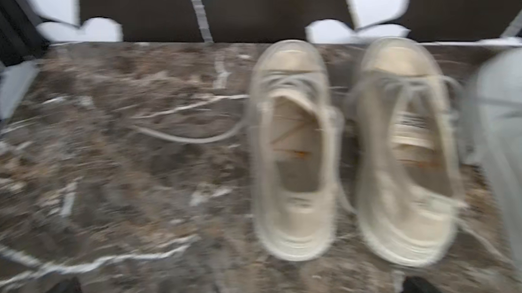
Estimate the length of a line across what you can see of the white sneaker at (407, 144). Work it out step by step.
Actual size ≈ 24.1 cm
Opposite edges: (403, 39), (413, 265)
Size in the image = √((413 - 403)² + (265 - 39)²) = 226 px
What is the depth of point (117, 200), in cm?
36.8
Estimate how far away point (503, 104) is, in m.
0.34
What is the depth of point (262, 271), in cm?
31.1
